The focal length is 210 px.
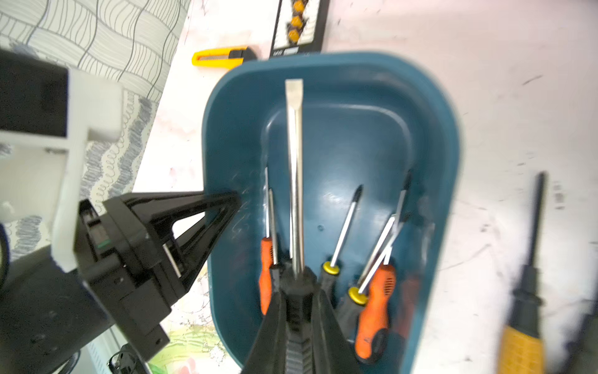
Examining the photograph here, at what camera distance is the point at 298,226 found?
9.0 centimetres

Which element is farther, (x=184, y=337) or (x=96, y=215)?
(x=184, y=337)

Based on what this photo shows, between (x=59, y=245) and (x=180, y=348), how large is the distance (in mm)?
316

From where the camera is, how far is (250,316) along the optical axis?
8.91 inches

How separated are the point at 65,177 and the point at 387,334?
226mm

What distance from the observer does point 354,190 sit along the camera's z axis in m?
0.182

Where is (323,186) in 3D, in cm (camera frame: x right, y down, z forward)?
(2.5, 0.2, 19.3)

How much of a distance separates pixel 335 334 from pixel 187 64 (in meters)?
0.485

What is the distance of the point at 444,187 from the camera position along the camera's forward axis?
9.3cm

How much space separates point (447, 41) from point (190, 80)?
1.314ft

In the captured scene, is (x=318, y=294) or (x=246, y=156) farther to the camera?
(x=246, y=156)

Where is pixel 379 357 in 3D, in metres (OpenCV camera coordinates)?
(0.068, 0.131, 0.169)

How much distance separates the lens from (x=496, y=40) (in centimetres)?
17.9

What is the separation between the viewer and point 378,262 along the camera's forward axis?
0.170 m

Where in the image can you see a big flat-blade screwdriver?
(296, 168)

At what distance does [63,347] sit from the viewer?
0.344ft

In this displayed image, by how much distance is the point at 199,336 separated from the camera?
308 millimetres

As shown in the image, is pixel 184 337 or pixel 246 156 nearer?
pixel 246 156
